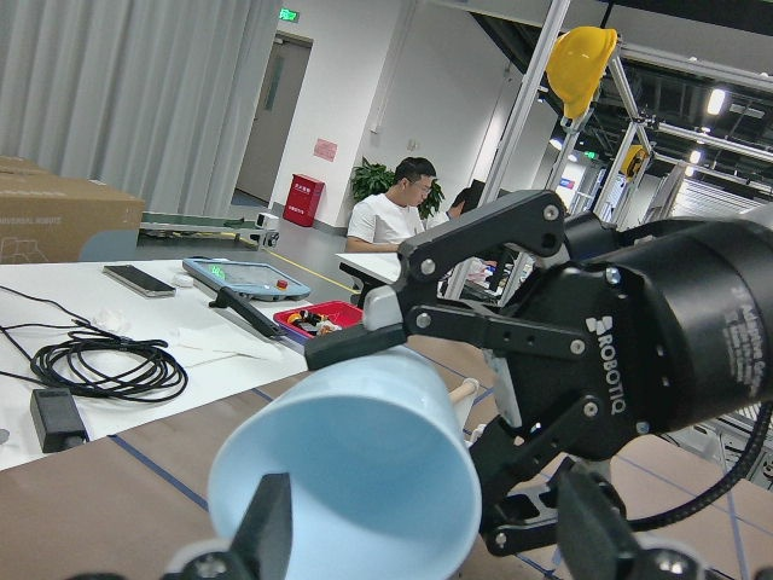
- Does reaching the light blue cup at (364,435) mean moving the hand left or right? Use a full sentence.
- Horizontally, the light blue cup at (364,435) is offset from the gripper to the left.
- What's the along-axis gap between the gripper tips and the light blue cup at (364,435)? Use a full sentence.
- Depth-wise, along the approach, the light blue cup at (364,435) lies in front of the fingers by 0.075 metres.
